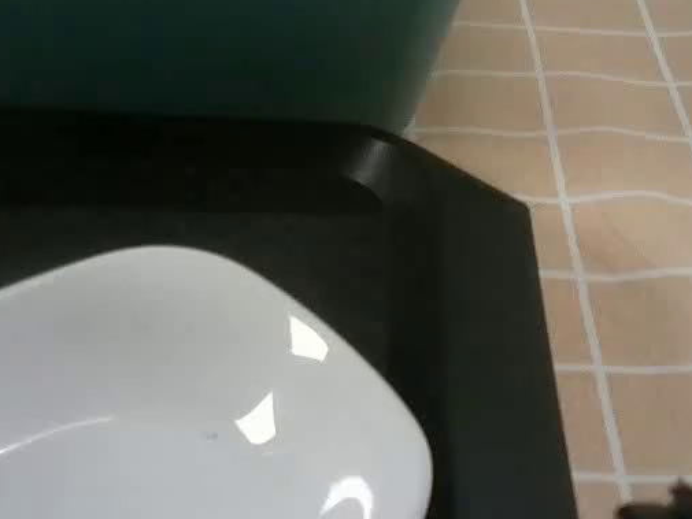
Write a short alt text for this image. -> A glossy dish sits on a dark tray, seen up close from above.
Could you check which is nearer to the camera, the point at <617, 23> or the point at <255, 326>? -> the point at <255, 326>
Which of the point at <229, 73> and the point at <492, 423> is the camera farther from? -> the point at <229, 73>
What is the true 3D distance from the black tray at <487, 327> to the point at <380, 262>? [millimetres] A rough figure will do. -> 64 millimetres
closest to cam between the point at <380, 262> and the black tray at <487, 327>? -> the black tray at <487, 327>
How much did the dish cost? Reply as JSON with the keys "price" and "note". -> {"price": null, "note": "The photo can't show what the dish cost."}
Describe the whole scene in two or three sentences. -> A shiny white dish with rounded corners rests on a black tray, with bright reflections on its surface. A dark green object stands behind the tray, and a tan surface with a grid of pale lines lies to the right. A small dark shape pokes in at the bottom right corner.
